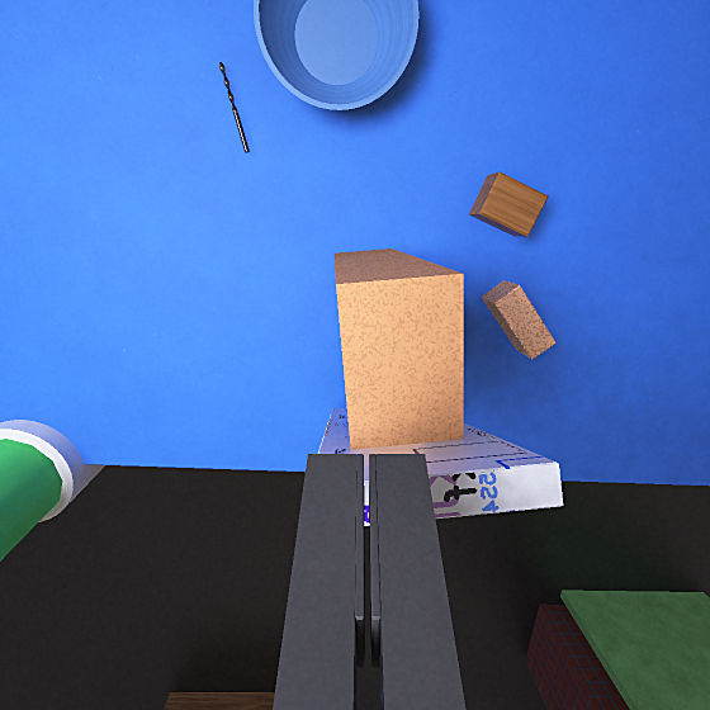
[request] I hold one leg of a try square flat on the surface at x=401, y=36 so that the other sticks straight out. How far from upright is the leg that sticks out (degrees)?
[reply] 58 degrees
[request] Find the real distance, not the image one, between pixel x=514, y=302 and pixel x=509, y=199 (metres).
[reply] 0.073 meters
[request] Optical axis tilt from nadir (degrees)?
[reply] 17 degrees
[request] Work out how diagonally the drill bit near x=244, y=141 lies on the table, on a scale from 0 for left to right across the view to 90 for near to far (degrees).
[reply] 76 degrees
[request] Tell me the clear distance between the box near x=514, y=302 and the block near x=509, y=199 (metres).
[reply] 0.034 meters
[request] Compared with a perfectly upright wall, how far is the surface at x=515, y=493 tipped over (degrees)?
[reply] 71 degrees
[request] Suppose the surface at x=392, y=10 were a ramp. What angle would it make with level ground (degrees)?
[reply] 55 degrees
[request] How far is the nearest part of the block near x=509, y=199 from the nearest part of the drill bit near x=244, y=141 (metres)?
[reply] 0.168 meters
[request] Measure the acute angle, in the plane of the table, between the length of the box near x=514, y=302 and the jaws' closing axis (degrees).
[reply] 54 degrees
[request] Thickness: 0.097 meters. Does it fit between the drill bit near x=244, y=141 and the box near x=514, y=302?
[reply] yes
